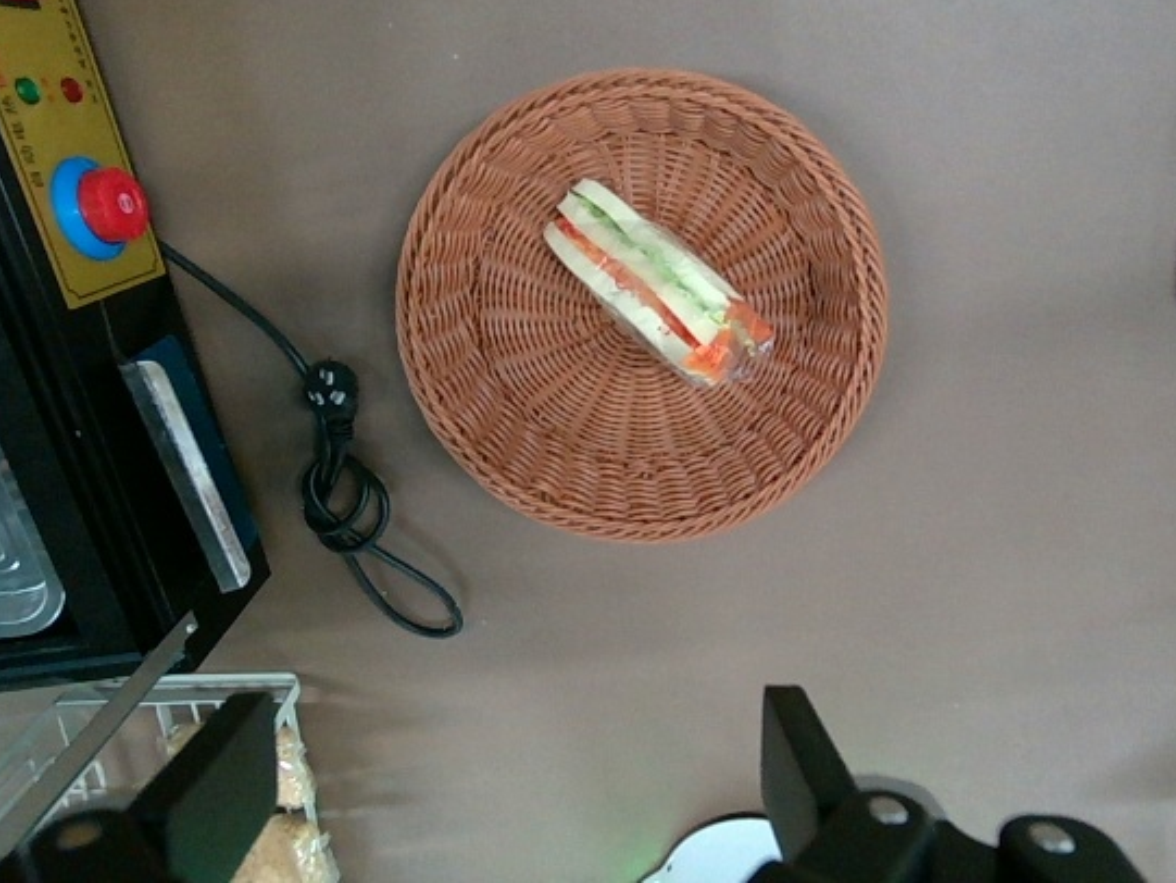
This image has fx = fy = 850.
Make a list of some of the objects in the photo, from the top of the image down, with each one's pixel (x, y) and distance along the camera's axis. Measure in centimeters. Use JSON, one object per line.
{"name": "wrapped sandwich", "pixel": [692, 318], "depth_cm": 43.6}
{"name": "round wicker basket", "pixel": [555, 409], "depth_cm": 56.9}

